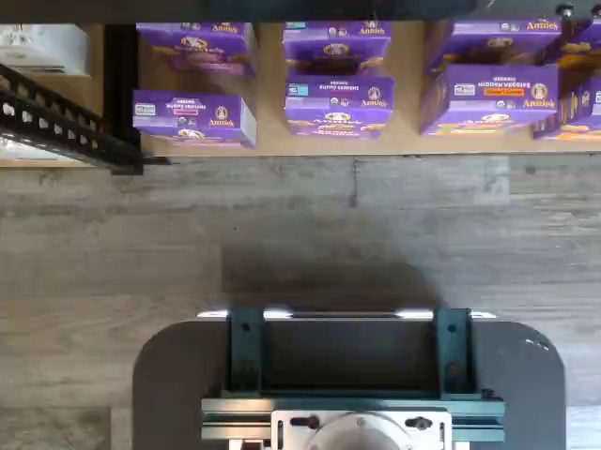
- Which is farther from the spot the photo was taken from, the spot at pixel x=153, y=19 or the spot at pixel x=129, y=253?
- the spot at pixel x=129, y=253
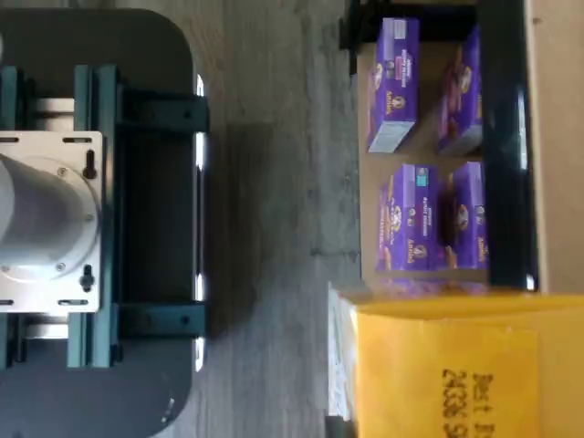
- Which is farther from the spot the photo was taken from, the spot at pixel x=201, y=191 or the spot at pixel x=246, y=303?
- the spot at pixel x=246, y=303
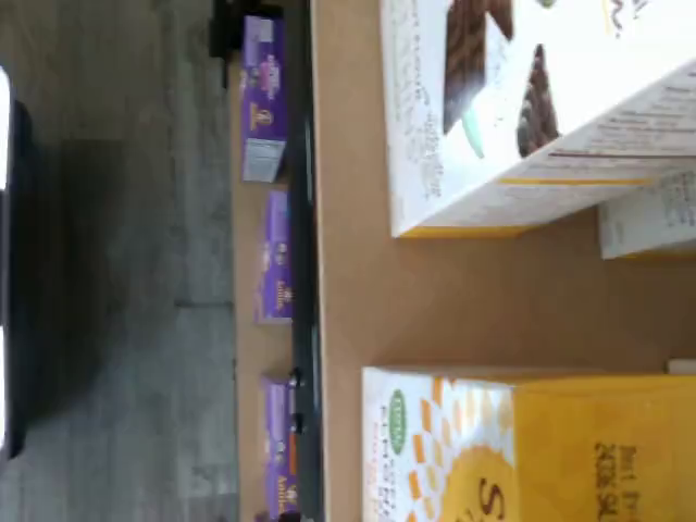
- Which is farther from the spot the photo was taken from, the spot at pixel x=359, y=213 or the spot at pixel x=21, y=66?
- the spot at pixel x=21, y=66
